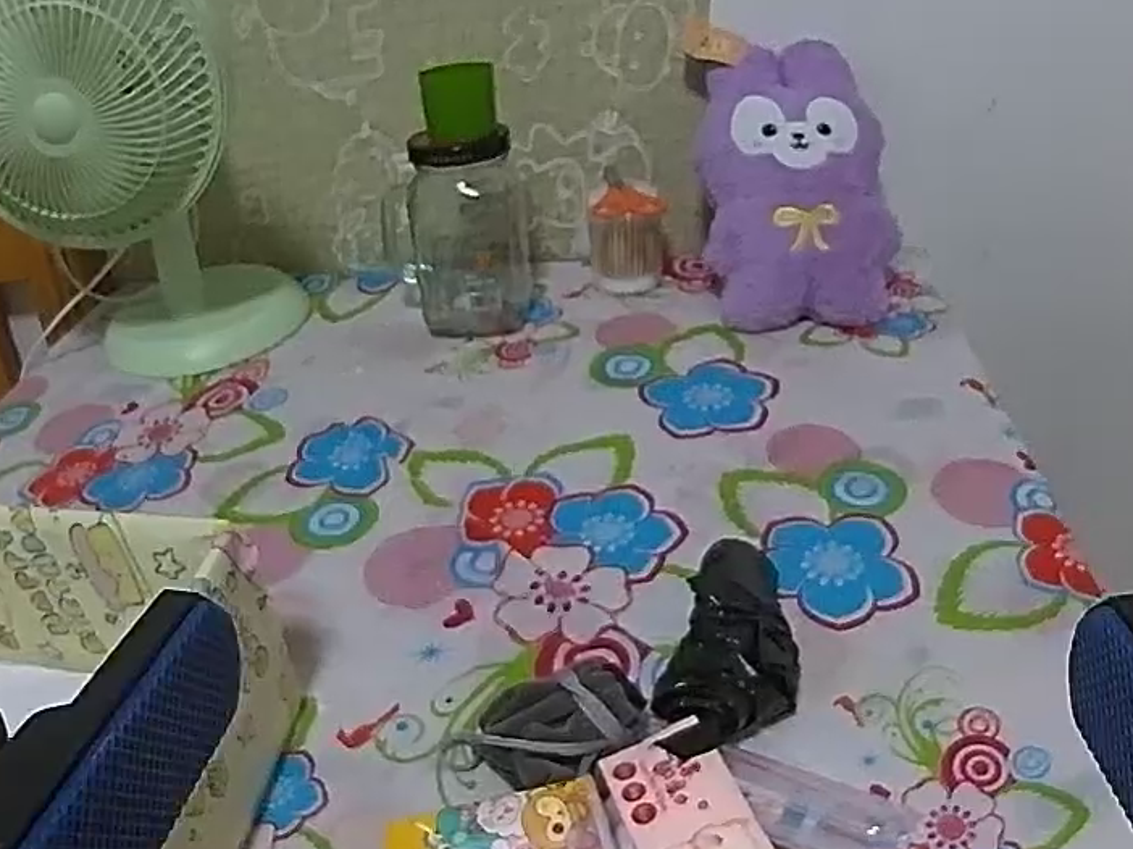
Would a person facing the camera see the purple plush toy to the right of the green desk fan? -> No.
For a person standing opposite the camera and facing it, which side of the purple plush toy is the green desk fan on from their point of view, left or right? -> Right.
